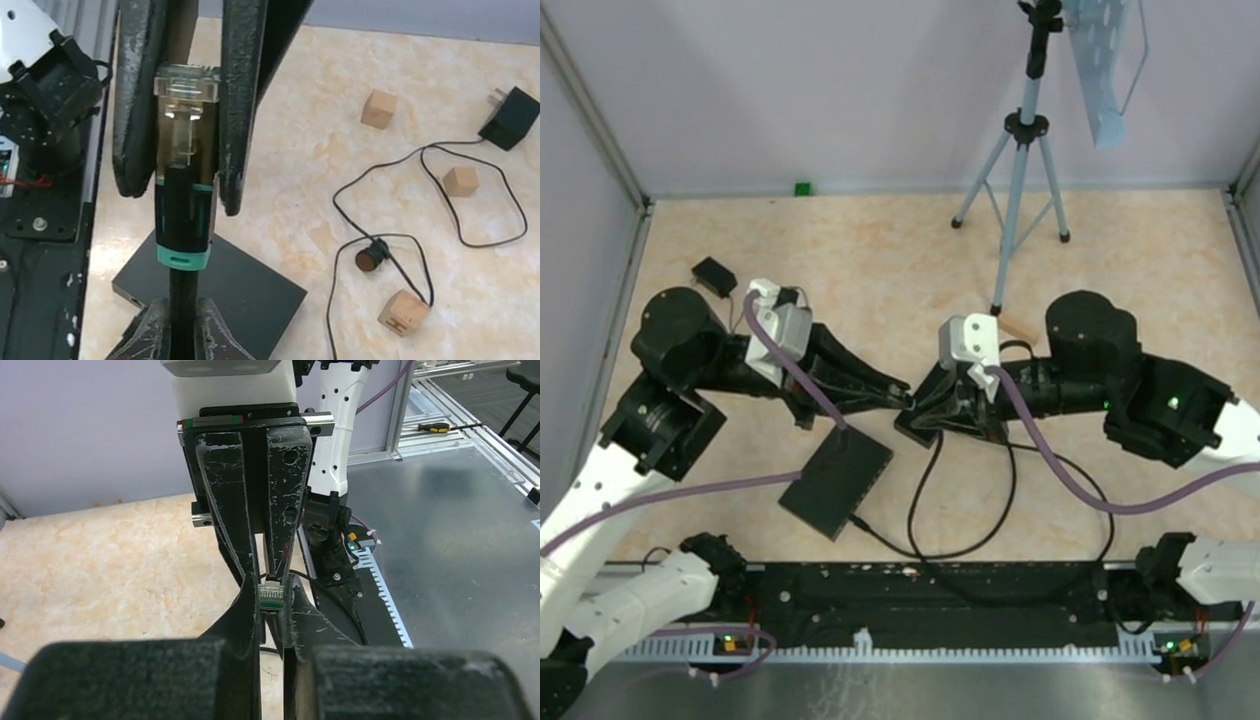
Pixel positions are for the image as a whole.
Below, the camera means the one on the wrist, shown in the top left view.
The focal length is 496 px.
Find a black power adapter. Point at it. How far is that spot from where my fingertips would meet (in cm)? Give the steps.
Where the fingertips would meet: at (187, 309), depth ≈ 14.9 cm
Black power adapter: at (512, 118), depth ≈ 59.1 cm
Forward = object depth − fingertip depth = 59.1 − 14.9 = 44.2 cm
Right of the fingertips ≈ 38.1 cm
Down from the fingertips ≈ -16.9 cm
Distance = √(forward² + right² + down²) = √(44.2² + 38.1² + (-16.9)²) = 60.8 cm
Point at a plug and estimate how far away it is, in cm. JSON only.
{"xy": [186, 112], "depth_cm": 8.7}
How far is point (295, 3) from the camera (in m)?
0.127
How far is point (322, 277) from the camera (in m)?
0.509
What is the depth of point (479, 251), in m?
0.540
